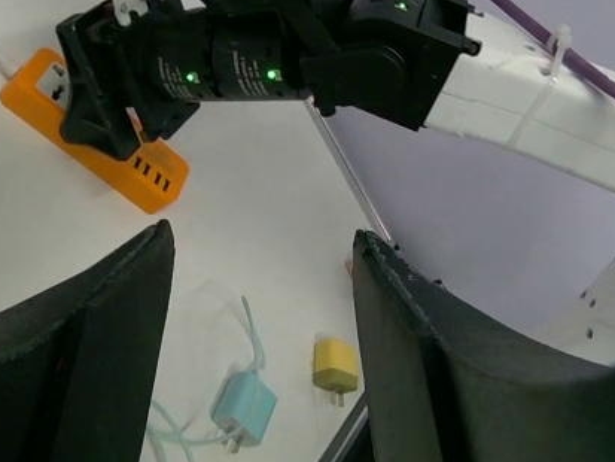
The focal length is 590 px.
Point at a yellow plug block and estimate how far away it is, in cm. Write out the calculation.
Pixel: (335, 356)
Opposite edges: (335, 339), (335, 403)
Size in the image = 403 − 339 = 64 px
Physical size ≈ 6.7 cm
Distance from the camera = focal length × physical size ÷ size in the image = 590 × 6.7 ÷ 64 = 61.8 cm
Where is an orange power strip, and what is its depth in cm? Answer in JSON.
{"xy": [149, 178], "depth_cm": 47.8}
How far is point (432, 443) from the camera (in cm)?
6.9
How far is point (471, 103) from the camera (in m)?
0.312
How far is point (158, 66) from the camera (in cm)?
36.9
